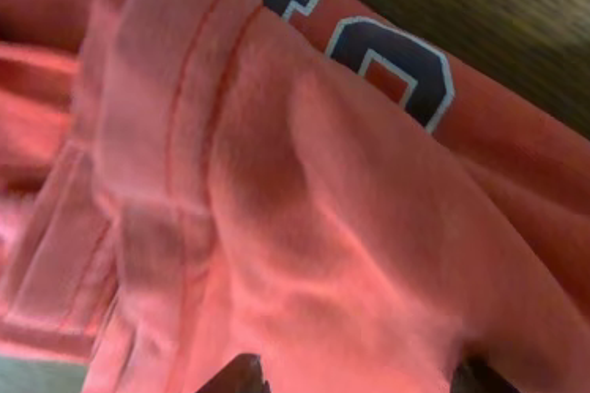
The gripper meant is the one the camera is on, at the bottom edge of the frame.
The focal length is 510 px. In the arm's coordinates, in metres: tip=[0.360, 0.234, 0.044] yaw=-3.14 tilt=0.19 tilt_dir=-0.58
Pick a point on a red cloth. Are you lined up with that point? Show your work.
Red cloth: at (261, 220)
Spot straight below the gripper: (365, 344)
Offset right in the picture: about -0.019 m
Offset up in the picture: about 0.027 m
Picture right, in the arm's axes = (cos(yaw), sin(yaw)) = (cos(-3.14), sin(-3.14)) = (-1.000, -0.002)
Picture up, in the arm's axes = (-sin(yaw), cos(yaw)) = (0.002, -1.000)
Move = offset right * picture right + offset up * picture up = -0.019 * (-1.000, -0.002) + 0.027 * (0.002, -1.000) = (0.019, -0.027) m
New position = tip + move = (0.360, 0.234) + (0.019, -0.027) = (0.379, 0.207) m
Length of the move = sqrt(0.019^2 + (-0.027)^2) = 0.033 m
Lined up (within 0.02 m)? 0.033 >= 0.02, so no
